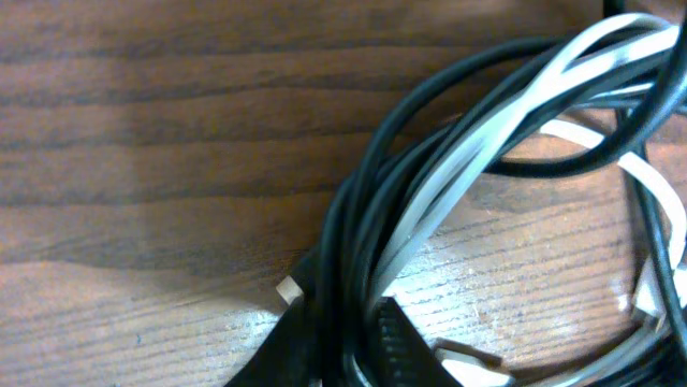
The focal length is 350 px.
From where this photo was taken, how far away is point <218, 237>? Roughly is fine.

About 9 centimetres.

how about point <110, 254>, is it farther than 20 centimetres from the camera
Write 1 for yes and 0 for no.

0

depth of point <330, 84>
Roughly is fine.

I'd say 9 centimetres.

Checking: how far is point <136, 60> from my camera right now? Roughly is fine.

Point <136, 60> sits about 8 centimetres away.

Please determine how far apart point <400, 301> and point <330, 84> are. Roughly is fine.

It comes to 7 centimetres.

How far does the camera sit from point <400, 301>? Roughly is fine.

I'd say 10 centimetres.

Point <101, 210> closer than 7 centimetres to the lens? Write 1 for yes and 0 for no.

0

